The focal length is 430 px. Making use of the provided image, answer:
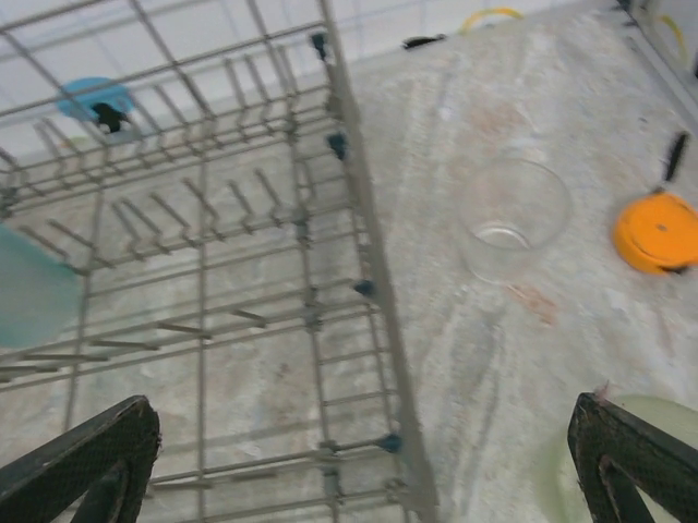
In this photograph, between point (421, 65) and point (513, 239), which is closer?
point (513, 239)

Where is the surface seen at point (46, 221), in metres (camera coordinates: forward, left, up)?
(0.464, 0.337, 0.044)

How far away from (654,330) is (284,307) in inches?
11.13

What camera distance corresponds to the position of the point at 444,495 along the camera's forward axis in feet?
0.93

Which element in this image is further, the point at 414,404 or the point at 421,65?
the point at 421,65

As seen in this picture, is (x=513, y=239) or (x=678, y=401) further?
(x=513, y=239)

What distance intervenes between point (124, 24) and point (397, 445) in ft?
1.56

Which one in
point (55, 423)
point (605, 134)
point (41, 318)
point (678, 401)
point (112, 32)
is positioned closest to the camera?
point (678, 401)

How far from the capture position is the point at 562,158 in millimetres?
380

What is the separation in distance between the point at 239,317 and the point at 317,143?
192 mm

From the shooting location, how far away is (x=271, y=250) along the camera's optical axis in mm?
392

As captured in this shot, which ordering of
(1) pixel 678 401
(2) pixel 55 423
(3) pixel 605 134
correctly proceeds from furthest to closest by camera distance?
1. (3) pixel 605 134
2. (2) pixel 55 423
3. (1) pixel 678 401

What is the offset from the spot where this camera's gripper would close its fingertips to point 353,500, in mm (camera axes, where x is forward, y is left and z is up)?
(197, 1, -130)

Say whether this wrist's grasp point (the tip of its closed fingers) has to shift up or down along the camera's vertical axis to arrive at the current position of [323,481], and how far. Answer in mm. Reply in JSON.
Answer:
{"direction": "down", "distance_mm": 120}

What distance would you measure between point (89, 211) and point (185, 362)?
223mm

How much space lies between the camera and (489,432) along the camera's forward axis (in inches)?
11.59

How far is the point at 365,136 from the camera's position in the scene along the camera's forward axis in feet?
1.42

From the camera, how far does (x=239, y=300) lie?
37.7cm

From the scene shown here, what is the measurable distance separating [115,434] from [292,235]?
320 millimetres

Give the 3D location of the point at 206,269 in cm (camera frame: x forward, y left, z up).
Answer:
(39.5, 13.5, -0.7)

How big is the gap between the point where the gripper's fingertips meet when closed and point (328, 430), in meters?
0.24

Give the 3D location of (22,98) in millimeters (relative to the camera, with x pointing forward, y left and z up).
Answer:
(482, 378, 187)

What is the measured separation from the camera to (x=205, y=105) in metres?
0.47

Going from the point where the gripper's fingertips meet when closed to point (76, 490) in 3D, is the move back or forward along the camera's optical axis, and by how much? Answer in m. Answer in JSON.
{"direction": "back", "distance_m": 0.025}

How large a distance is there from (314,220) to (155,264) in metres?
0.16

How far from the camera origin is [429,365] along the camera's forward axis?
12.66 inches

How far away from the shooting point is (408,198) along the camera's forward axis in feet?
1.28
